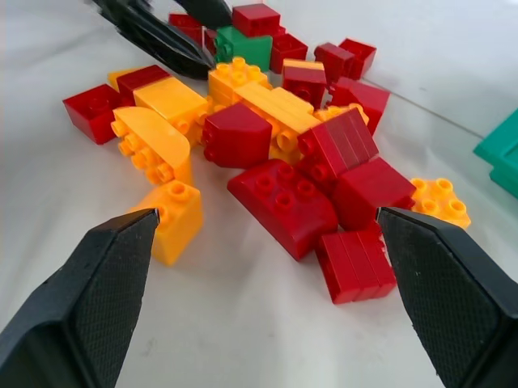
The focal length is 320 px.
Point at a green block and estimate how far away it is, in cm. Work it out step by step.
Location: (232, 44)
Edges: (214, 42), (270, 54)
Size in the image = √((270 − 214)² + (54 − 42)²) = 57 px
Physical size ≈ 4.8 cm
Distance from the camera = focal length × physical size ÷ size in the image = 320 × 4.8 ÷ 57 = 26.9 cm
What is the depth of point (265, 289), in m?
0.154
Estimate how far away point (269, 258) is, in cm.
16.5
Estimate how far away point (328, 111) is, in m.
0.203
